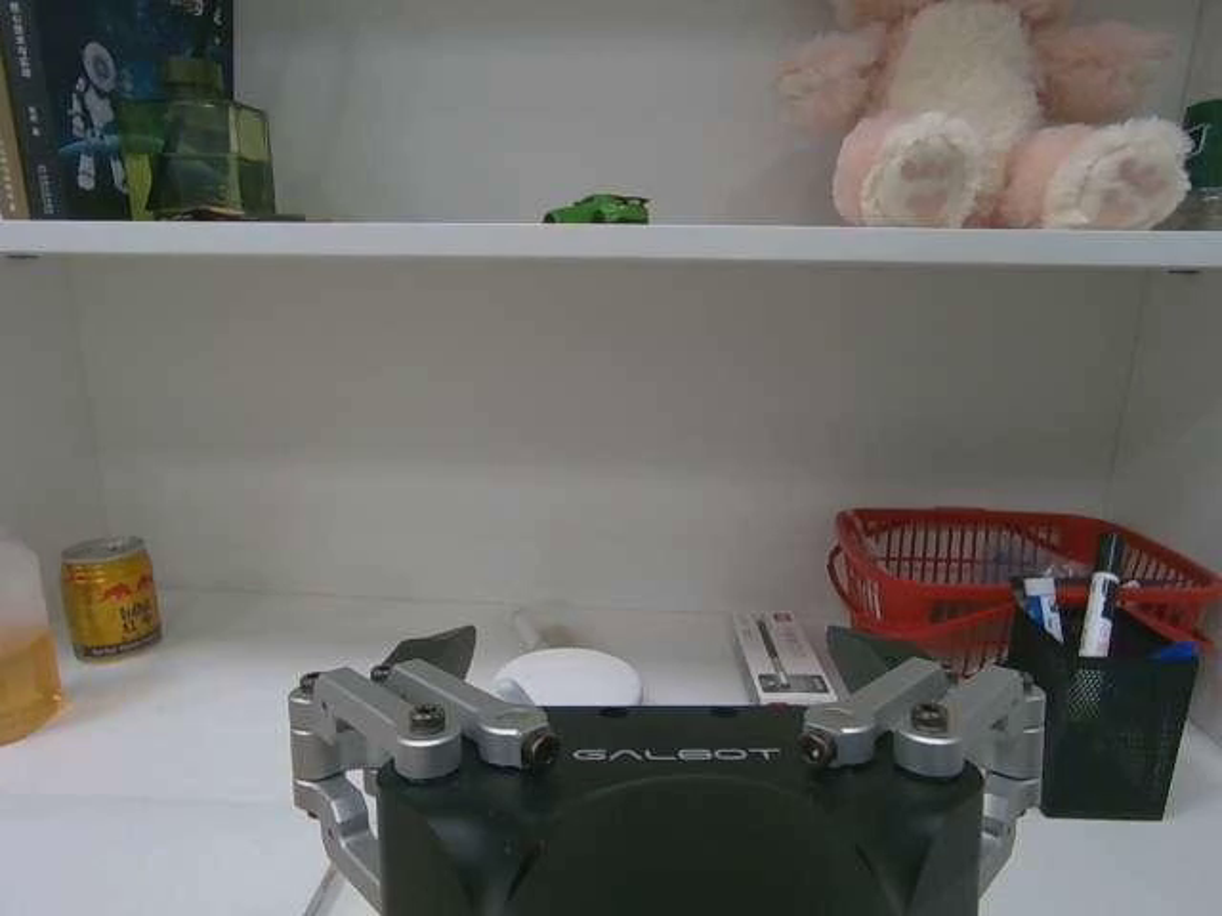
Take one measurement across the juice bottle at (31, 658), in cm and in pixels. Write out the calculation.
Real size ≈ 12.8 cm
Endpoints: (31, 550), (31, 731)
Size in pixels = 731 − 550 = 181 px
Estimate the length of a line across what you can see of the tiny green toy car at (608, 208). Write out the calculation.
Real size ≈ 5.8 cm
Endpoints: (564, 207), (646, 209)
Size in pixels = √((646 − 564)² + (209 − 207)²) = 82 px
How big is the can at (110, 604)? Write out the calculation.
Real size ≈ 9.9 cm
Endpoints: (99, 538), (120, 655)
Size in pixels = √((120 − 99)² + (655 − 538)²) = 119 px
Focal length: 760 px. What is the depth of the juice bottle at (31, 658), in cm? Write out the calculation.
Distance from the camera = focal length × real size ÷ size in pixels = 760 × 12.8 ÷ 181 = 53.7 cm
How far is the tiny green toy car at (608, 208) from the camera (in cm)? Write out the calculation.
Distance from the camera = focal length × real size ÷ size in pixels = 760 × 5.8 ÷ 82 = 53.8 cm
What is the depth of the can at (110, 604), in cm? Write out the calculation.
Distance from the camera = focal length × real size ÷ size in pixels = 760 × 9.9 ÷ 119 = 63.2 cm
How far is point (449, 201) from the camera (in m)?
0.654
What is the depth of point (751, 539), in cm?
71.2
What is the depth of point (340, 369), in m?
0.698
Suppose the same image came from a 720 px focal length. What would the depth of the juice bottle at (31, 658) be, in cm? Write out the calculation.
Distance from the camera = focal length × real size ÷ size in pixels = 720 × 12.8 ÷ 181 = 50.9 cm
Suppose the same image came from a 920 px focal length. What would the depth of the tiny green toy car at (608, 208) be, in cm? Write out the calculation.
Distance from the camera = focal length × real size ÷ size in pixels = 920 × 5.8 ÷ 82 = 65.1 cm
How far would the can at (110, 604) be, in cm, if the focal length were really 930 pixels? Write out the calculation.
Distance from the camera = focal length × real size ÷ size in pixels = 930 × 9.9 ÷ 119 = 77.4 cm
